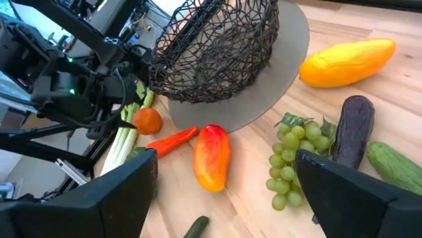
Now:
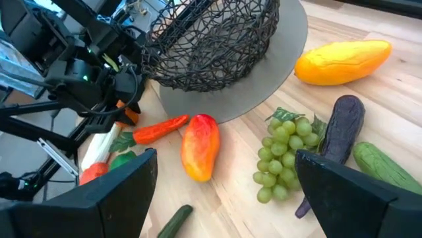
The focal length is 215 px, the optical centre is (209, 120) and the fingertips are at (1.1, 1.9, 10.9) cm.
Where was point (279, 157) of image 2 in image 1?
[291, 163]
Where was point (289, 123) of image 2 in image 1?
[298, 128]
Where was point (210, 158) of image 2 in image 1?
[222, 168]
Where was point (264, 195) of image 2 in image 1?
[279, 202]
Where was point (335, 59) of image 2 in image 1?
[339, 61]
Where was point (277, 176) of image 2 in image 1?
[291, 182]
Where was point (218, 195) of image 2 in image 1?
[233, 205]
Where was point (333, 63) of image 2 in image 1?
[337, 65]
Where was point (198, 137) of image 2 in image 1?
[209, 148]
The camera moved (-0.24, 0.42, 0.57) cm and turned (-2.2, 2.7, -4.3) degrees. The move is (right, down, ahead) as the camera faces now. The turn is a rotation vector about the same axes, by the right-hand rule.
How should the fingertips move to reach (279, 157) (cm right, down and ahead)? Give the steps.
In image 1: (291, 163)
Lens distortion: small
Without the rotation = (291, 163) rotated by (2.2, -2.7, 4.3) degrees = (276, 159)
Shift in x = 276 - 279 = -3 px, too small to triangulate
Depth: about 28.6 cm
Right of the camera = (x - centre x) * depth / focal length = (279 - 209) * 28.6 / 215 = 9.3 cm
Down from the camera = (y - centre y) * depth / focal length = (157 - 120) * 28.6 / 215 = 4.9 cm
From the fingertips = (right, down, depth) - fingertips = (9.3, 4.9, 28.6) - (1.1, 1.9, 10.9) = (8.2, 3.0, 17.7) cm
Between the fingers? no
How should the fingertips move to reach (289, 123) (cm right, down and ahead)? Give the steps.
In image 1: (298, 128)
Lens distortion: small
Without the rotation = (298, 128) rotated by (2.2, -2.7, 4.3) degrees = (286, 126)
Shift in x = 286 - 289 = -3 px, too small to triangulate
Depth: about 28.2 cm
Right of the camera = (x - centre x) * depth / focal length = (289 - 209) * 28.2 / 215 = 10.5 cm
Down from the camera = (y - centre y) * depth / focal length = (123 - 120) * 28.2 / 215 = 0.4 cm
From the fingertips = (right, down, depth) - fingertips = (10.5, 0.4, 28.2) - (1.1, 1.9, 10.9) = (9.4, -1.5, 17.3) cm
Between the fingers? no
